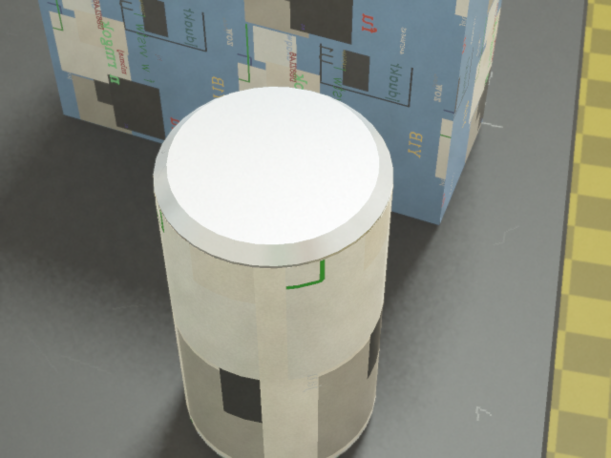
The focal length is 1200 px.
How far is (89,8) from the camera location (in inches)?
17.86

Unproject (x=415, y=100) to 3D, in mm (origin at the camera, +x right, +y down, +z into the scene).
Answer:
(39, -45, 425)

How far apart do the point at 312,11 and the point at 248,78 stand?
0.157 feet

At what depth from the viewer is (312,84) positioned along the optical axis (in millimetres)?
439

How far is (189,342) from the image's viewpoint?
36.1 centimetres

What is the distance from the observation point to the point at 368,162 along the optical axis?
328 millimetres

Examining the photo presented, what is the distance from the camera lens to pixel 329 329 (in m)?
0.341

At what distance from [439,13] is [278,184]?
0.338 ft

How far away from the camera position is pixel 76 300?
0.450 m

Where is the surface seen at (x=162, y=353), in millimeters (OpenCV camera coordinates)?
(-52, 45, 435)

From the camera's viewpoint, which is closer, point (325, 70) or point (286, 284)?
point (286, 284)

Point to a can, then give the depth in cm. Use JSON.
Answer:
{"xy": [276, 269], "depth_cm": 31.2}

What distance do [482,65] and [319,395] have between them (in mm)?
158

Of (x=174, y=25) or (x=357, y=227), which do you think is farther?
(x=174, y=25)

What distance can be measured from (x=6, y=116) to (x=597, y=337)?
2.666 feet

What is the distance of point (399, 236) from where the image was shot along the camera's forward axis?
1.537 ft

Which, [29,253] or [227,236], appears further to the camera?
[29,253]

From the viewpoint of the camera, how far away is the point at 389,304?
44.8cm
